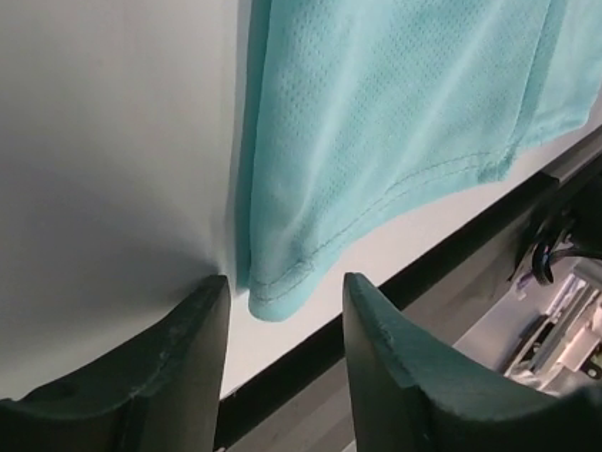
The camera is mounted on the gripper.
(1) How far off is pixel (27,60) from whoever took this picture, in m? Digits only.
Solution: 0.078
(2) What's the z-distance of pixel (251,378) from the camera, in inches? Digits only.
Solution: 8.4
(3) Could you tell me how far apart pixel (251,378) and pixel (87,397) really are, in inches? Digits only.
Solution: 5.8
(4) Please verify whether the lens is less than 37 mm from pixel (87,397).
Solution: Nope
